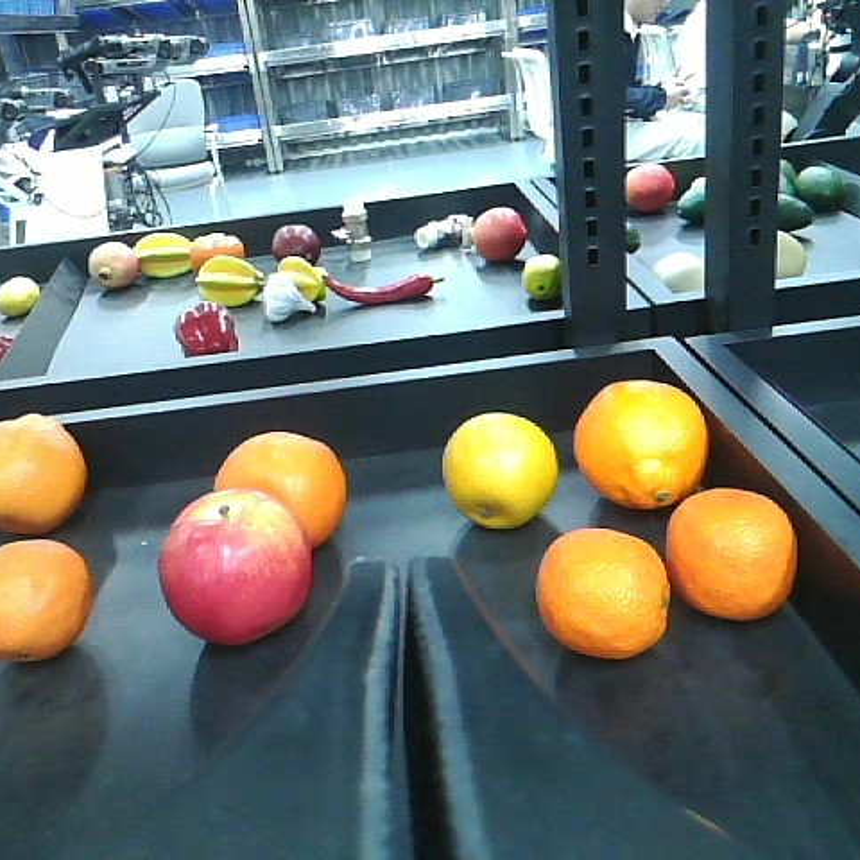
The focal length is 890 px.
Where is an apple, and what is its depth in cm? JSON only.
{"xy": [233, 563], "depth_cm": 53.0}
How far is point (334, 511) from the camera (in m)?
0.64
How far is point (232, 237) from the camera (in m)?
1.43
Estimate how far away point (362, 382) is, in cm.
77.9
